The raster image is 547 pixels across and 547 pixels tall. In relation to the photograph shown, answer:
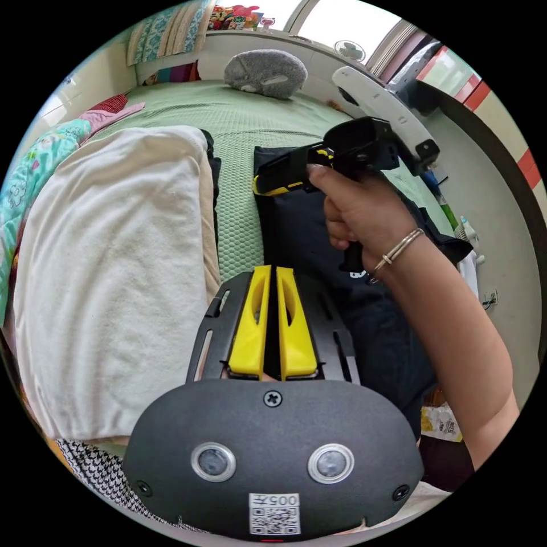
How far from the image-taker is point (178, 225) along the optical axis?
0.13 metres

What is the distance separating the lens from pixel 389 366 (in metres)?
0.24

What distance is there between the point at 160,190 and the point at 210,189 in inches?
2.49

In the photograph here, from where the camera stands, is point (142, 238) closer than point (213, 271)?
Yes

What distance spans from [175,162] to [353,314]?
33.0 cm

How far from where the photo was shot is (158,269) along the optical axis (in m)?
0.12

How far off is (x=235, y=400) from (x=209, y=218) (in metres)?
0.17

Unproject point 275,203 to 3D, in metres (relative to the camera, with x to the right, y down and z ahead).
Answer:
(-0.002, -0.127, 0.261)

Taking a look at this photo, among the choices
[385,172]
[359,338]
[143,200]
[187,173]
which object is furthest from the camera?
[385,172]

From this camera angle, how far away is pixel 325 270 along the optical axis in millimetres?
252

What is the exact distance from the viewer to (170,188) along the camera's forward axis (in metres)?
0.12

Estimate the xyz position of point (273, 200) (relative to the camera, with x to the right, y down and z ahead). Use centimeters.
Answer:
(-0.6, -13.1, 26.1)

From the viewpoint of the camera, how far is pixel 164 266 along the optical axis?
0.403 feet

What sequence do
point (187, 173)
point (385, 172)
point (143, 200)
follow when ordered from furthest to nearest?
1. point (385, 172)
2. point (187, 173)
3. point (143, 200)

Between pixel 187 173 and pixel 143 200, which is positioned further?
pixel 187 173

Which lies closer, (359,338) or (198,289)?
(198,289)

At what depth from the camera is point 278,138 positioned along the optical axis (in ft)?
1.17

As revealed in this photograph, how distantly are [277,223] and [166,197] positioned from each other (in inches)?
6.68

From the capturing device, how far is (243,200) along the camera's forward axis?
0.25 metres

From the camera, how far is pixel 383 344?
259mm

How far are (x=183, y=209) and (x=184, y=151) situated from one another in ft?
0.23

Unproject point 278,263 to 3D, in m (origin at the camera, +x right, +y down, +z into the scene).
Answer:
(0.003, -0.018, 0.232)

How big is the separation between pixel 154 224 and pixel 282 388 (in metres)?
0.16
